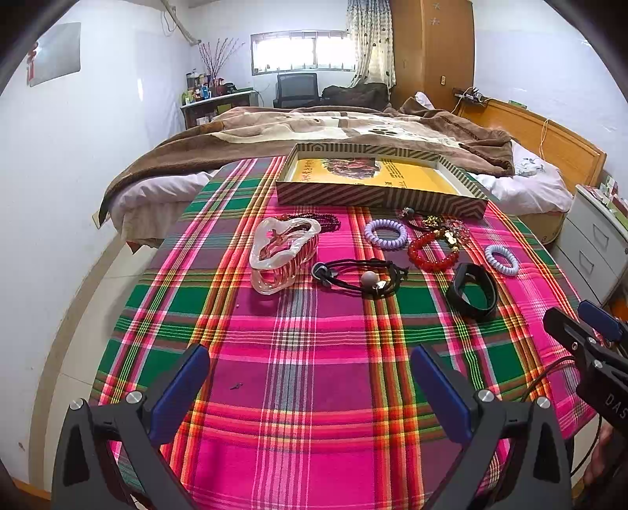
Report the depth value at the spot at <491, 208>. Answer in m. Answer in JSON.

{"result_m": 0.343}

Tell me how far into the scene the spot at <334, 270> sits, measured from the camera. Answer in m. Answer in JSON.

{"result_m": 0.229}

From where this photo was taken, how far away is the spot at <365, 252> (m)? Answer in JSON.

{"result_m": 0.252}

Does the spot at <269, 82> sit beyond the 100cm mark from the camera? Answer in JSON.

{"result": true}

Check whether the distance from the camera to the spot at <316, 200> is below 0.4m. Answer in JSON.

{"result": true}

